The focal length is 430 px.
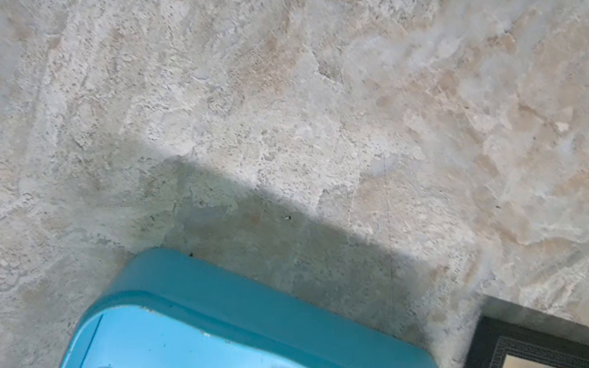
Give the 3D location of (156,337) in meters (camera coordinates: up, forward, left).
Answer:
(-0.071, 0.230, 0.068)

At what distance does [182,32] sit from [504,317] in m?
0.23

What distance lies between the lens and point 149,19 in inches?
8.19

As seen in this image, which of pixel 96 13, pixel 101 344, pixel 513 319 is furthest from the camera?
pixel 513 319

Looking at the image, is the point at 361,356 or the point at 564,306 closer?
the point at 361,356

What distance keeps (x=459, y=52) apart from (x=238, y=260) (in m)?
0.16

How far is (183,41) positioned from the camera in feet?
0.69

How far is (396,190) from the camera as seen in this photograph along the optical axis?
23.3 cm

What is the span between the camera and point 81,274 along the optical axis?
224mm

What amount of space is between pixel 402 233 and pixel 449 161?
0.04m

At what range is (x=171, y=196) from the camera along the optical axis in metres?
0.22

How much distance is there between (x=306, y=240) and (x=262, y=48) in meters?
0.10

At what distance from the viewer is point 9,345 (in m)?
0.23

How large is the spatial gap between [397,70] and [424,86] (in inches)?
0.68

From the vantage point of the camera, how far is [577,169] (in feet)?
0.79

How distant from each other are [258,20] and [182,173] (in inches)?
3.18

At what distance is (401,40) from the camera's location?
0.723 ft

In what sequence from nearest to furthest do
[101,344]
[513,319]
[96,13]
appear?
[96,13]
[101,344]
[513,319]

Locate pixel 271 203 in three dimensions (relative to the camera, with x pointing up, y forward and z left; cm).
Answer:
(-0.9, 22.8, 1.1)

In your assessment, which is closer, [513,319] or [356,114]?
[356,114]

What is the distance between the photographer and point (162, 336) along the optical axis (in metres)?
0.23

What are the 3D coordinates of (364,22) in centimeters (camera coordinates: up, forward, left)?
(7.9, 21.7, -3.7)
